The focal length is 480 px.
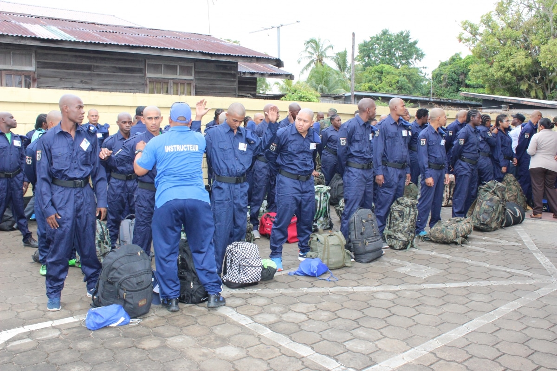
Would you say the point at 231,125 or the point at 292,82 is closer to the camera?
the point at 231,125

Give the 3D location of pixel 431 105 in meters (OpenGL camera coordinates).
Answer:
(9.66, 5.03, -30.14)

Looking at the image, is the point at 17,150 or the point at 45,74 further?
the point at 45,74

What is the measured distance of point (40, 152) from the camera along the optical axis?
480 cm

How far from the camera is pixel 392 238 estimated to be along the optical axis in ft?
24.7

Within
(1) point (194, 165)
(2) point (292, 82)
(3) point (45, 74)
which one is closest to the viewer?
(1) point (194, 165)

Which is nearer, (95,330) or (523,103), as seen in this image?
(95,330)

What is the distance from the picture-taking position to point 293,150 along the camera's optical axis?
20.8 feet

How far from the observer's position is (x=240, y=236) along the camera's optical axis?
586 centimetres

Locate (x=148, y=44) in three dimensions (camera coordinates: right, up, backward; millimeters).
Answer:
(-3286, 3555, -12047)

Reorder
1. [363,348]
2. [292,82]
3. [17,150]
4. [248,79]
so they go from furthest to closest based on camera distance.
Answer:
[292,82] > [248,79] > [17,150] > [363,348]

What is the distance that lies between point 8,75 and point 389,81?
4037cm

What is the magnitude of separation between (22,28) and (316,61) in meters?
38.3

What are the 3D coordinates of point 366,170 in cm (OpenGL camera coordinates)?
(132, 23, -714)

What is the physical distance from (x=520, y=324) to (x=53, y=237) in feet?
15.4

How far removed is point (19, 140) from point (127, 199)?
250cm

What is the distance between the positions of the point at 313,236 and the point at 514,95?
96.9ft

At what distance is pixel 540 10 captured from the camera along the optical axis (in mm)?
29812

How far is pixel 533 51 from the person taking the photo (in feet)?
95.5

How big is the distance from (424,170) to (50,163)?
18.6ft

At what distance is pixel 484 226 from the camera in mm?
8750

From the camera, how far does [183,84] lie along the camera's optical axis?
46.0ft

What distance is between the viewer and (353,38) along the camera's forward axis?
32.9 meters
